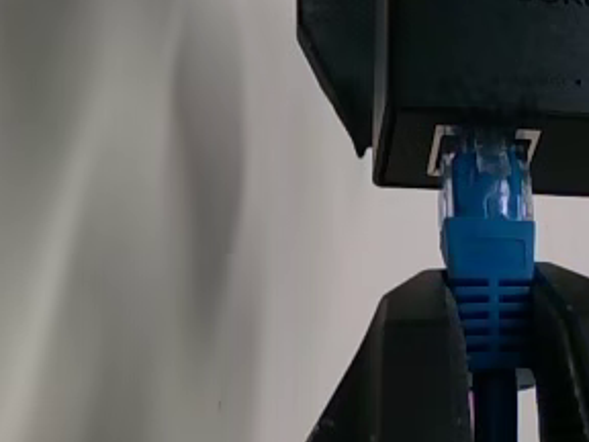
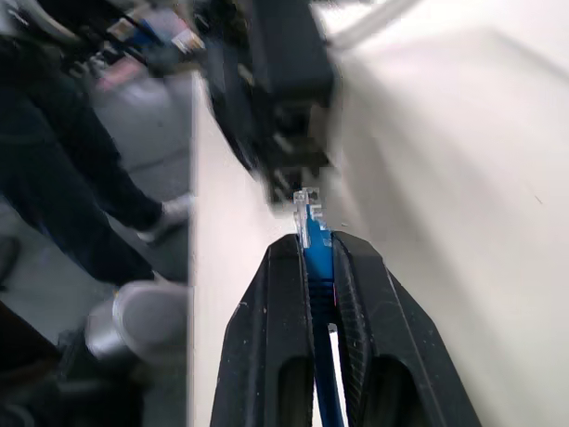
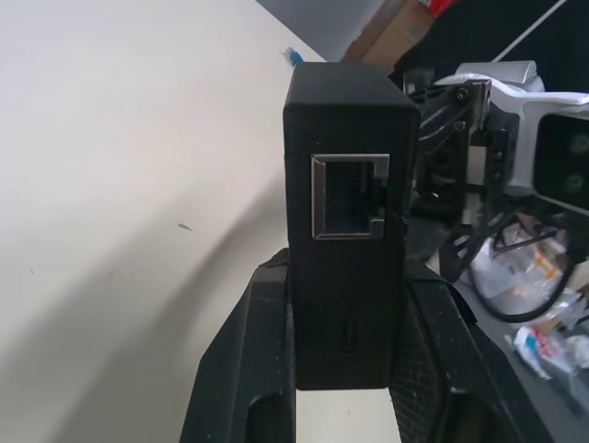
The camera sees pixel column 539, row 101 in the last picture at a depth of 17.2 centimeters.
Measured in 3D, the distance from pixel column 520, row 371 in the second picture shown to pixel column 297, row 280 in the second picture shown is 10.2 centimeters.
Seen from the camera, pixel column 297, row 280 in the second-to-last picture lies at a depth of 7.2 centimeters.
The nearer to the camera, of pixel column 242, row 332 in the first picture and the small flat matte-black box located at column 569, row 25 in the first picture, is the small flat matte-black box located at column 569, row 25 in the first picture.
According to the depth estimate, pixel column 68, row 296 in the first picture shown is 15.8 centimeters from the camera.
